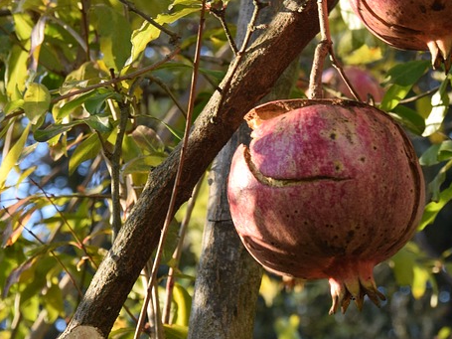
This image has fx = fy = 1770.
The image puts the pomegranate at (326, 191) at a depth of 31.2 inches.
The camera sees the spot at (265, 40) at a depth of 36.6 inches.
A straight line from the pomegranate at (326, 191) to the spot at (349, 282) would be 2.4 inches long.
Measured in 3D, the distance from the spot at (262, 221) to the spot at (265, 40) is 5.9 inches.
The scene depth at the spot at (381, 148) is 31.8 inches.
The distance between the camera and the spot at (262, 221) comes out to 31.7 inches.
